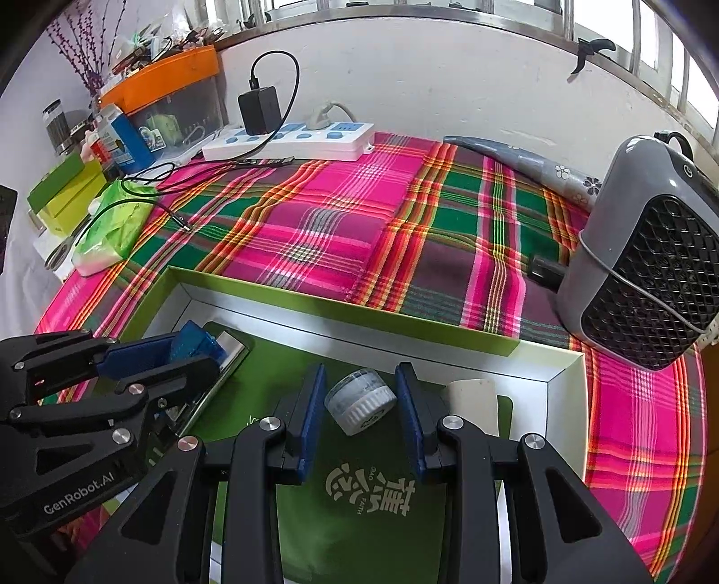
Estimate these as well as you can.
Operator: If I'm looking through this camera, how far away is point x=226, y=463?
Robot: 6.4 cm.
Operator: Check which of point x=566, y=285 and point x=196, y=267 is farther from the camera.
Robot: Point x=196, y=267.
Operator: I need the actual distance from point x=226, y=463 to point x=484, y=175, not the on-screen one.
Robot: 32.3 cm.
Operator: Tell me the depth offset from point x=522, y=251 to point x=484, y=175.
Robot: 7.2 cm.
